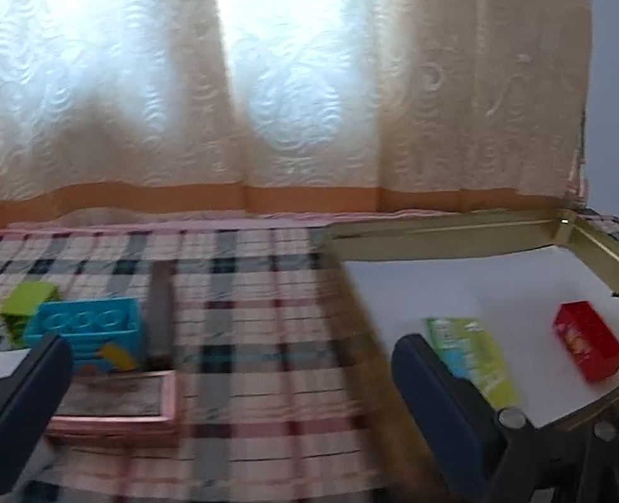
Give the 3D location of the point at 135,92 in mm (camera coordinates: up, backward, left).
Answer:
(148, -308, 157)

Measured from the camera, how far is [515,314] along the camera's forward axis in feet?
0.883

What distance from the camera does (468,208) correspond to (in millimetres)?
447

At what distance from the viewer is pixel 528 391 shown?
20.3 centimetres

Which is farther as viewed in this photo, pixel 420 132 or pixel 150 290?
pixel 420 132

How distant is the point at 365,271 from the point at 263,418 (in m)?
0.145

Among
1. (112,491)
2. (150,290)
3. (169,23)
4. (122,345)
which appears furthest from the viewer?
(169,23)

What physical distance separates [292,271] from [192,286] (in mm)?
82

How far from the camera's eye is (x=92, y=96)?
0.321 meters

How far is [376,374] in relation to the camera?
0.178 m

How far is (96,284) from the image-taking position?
274 mm

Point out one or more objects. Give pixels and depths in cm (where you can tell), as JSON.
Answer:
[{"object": "blue brick", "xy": [87, 323], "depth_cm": 18.5}, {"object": "dark bar", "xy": [159, 316], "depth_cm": 21.9}, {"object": "green box", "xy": [480, 357], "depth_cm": 19.1}, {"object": "green block", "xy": [24, 300], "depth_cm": 19.9}, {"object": "plaid cloth", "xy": [242, 457], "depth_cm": 16.7}, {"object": "lace curtain", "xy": [178, 17]}]

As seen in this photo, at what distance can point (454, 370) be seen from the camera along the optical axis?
18.3 cm

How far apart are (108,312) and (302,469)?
133 mm

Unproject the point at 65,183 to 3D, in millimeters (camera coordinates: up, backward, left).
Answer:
(73, -354, 263)

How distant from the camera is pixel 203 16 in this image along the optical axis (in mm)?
272

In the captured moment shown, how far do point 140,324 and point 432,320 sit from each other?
166mm

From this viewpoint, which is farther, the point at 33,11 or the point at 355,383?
the point at 33,11
